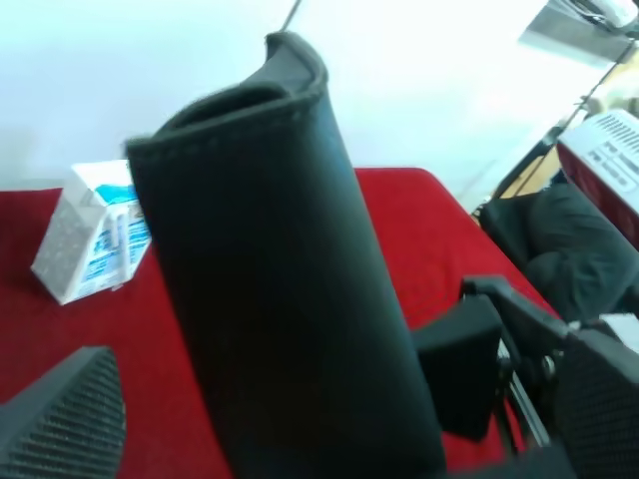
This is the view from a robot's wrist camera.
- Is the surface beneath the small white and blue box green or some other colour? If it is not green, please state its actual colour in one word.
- Red
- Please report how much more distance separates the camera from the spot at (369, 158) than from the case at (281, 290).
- 80.7 cm
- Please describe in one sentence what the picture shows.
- A dark, open-ended case appears close to the camera between black gripper fingers, above a red surface on which a small white and blue box rests, with a white surface and some clutter in the background.
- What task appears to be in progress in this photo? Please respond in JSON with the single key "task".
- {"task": "holding or handling a dark, open-ended case with a gripper"}
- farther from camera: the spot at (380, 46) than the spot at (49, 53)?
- yes
